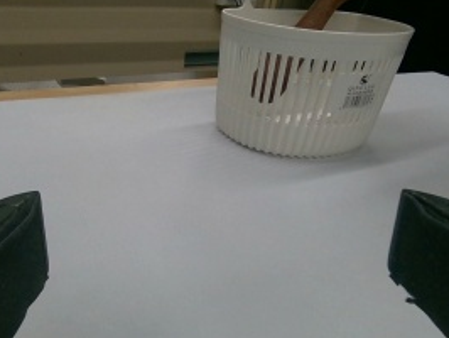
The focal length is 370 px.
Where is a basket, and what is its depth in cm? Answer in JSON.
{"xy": [313, 90], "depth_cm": 26.8}
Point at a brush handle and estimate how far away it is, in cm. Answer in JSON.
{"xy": [328, 5], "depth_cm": 31.0}
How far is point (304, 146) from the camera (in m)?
0.294
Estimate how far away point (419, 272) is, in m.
0.078
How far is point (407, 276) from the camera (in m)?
0.082
